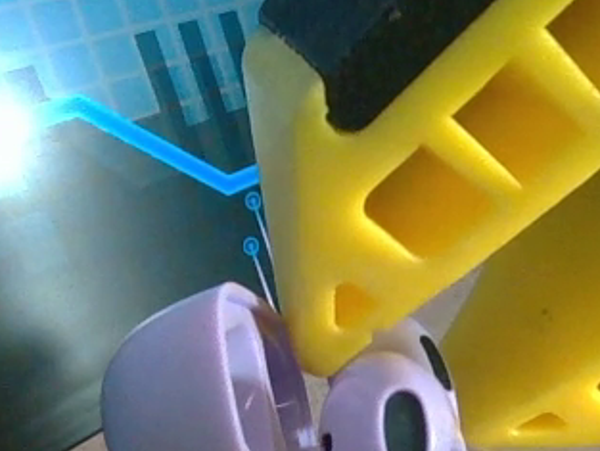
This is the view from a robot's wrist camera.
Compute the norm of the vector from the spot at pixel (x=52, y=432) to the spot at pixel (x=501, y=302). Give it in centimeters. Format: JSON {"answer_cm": 58.2}
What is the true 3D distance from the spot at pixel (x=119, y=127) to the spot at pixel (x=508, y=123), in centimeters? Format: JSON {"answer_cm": 61.4}
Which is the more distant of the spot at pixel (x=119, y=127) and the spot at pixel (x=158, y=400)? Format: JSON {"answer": "spot at pixel (x=119, y=127)"}
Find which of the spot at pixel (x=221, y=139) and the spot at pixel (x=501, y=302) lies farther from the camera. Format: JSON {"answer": "spot at pixel (x=221, y=139)"}
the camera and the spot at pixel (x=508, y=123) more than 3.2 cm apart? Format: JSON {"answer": true}
